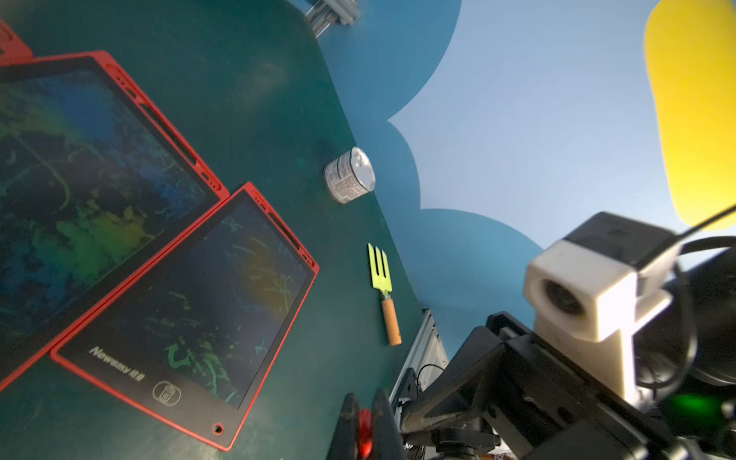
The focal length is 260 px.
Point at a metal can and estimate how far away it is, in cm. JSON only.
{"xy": [349, 173], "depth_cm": 41.5}
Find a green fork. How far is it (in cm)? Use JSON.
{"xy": [377, 256], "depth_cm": 51.3}
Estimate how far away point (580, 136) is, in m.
0.47
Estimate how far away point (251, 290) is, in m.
0.27
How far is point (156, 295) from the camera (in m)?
0.20
